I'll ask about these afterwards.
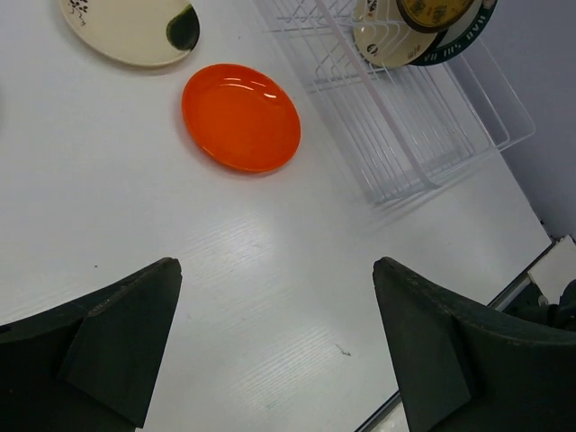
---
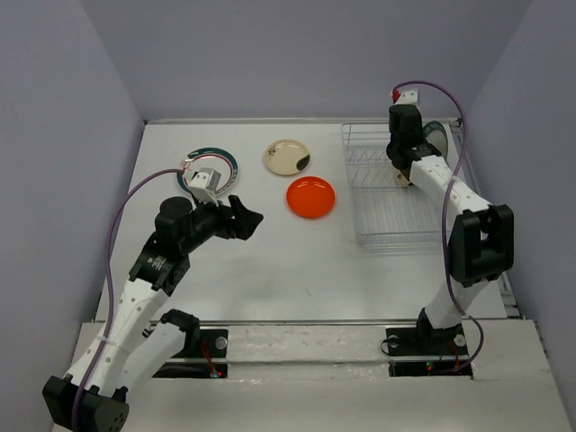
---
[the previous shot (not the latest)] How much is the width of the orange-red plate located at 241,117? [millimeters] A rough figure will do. Approximately 150 millimetres.
